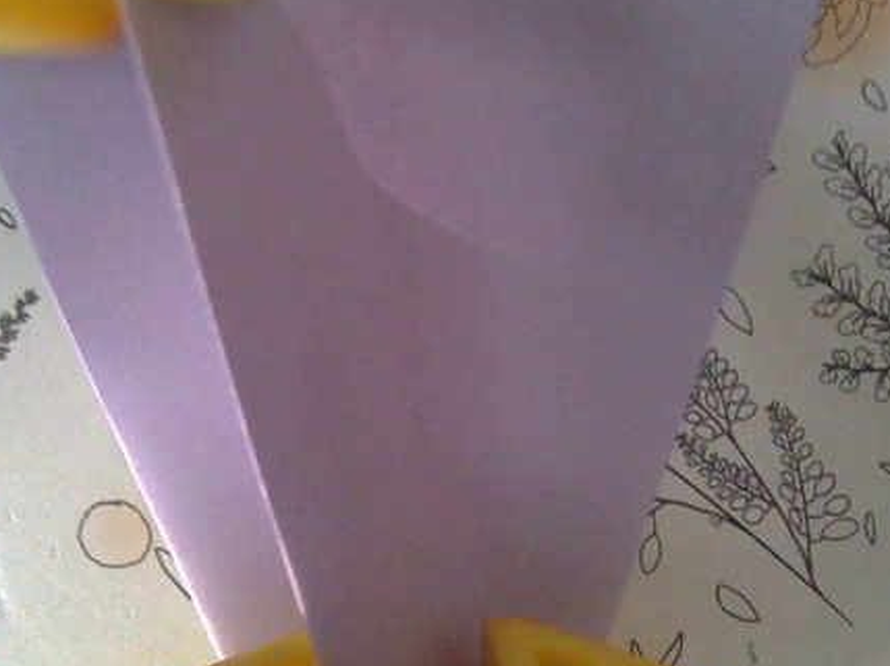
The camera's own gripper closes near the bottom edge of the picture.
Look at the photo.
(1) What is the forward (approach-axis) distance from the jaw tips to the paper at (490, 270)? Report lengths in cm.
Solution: Estimated 2.5 centimetres.
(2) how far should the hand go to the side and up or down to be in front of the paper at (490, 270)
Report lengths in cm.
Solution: Roughly 0.9 centimetres to the right and 3.9 centimetres up.
